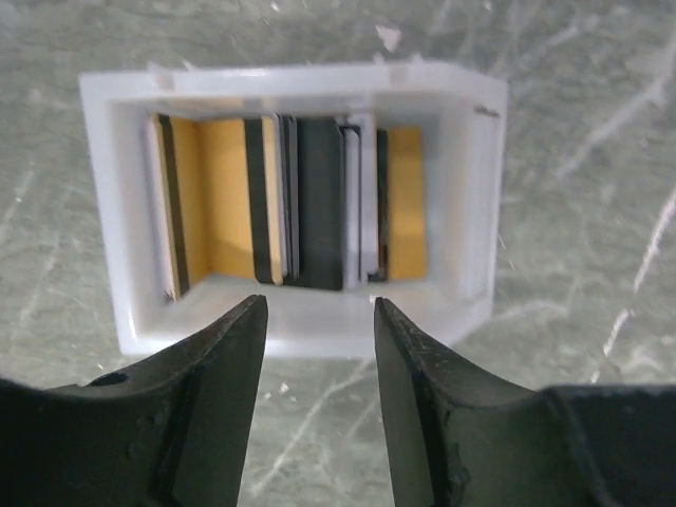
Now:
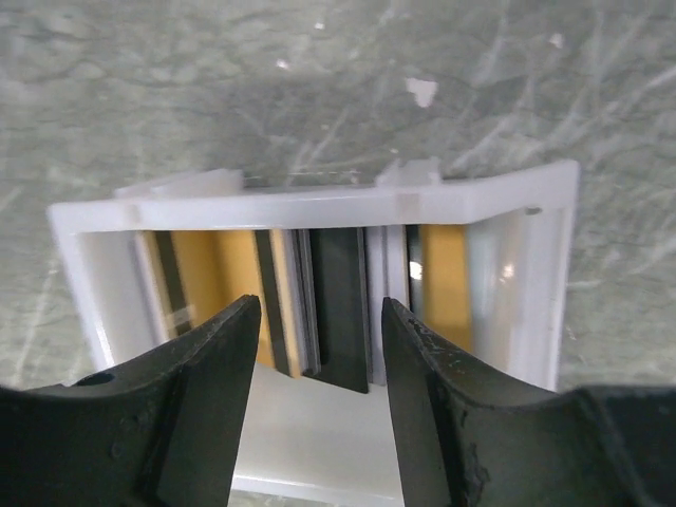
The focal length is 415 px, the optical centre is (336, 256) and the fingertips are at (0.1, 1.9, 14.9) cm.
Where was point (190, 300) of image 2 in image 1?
[182, 199]
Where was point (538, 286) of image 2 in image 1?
[481, 189]
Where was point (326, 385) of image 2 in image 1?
[304, 289]
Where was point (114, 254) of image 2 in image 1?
[128, 137]
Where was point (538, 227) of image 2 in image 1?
[482, 128]
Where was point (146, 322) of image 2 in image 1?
[147, 215]
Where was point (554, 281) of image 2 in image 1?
[491, 188]
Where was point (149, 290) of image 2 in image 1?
[154, 177]
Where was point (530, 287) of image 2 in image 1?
[475, 189]
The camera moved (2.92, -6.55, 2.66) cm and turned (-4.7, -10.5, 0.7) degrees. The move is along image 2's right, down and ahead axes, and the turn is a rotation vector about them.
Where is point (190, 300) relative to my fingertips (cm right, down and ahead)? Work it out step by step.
Same point in image 1: (182, 199)
Lens distortion: small
Corrected for the turn = (182, 199) rotated by (4.7, 10.5, -0.7) degrees = (262, 169)
Disparity in y = 169 - 300 = -131 px
Pixels from centre = 169 - 256 = -87 px
Depth = (focal length × move down - pixels from centre × move ahead) / disparity = (415 × (-6.55) - (-87) × 2.66) / (-131) = (-2718.25 - (-231.42)) / (-131) = -2486.83 / (-131) = 19.0 cm
Right of the camera = (x - centre x) × depth / focal length = (190 - 336) × 19.0 / 415 = -6.7 cm
Down from the camera = (y - centre y) × depth / focal length = (300 - 256) × 19.0 / 415 = 2.0 cm
Offset = (right, down, depth) - fingertips = (-6.7, 2.0, 19.0) - (0.1, 1.9, 14.9) = (-6.8, 0.1, 4.1) cm
Between the fingers? no
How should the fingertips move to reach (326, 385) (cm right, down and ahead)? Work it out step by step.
Same point in image 1: (304, 289)
Lens distortion: small
Corrected for the turn = (304, 289) rotated by (4.7, 10.5, -0.7) degrees = (381, 255)
Disparity in y = 255 - 385 = -130 px
Pixels from centre = 255 - 256 = -1 px
Depth = (focal length × move down - pixels from centre × move ahead) / disparity = (415 × (-6.55) - (-1) × 2.66) / (-130) = (-2718.25 - (-2.66)) / (-130) = -2715.59 / (-130) = 20.9 cm
Right of the camera = (x - centre x) × depth / focal length = (326 - 336) × 20.9 / 415 = -0.5 cm
Down from the camera = (y - centre y) × depth / focal length = (385 - 256) × 20.9 / 415 = 6.5 cm
Offset = (right, down, depth) - fingertips = (-0.5, 6.5, 20.9) - (0.1, 1.9, 14.9) = (-0.6, 4.6, 6.0) cm
Between the fingers? no
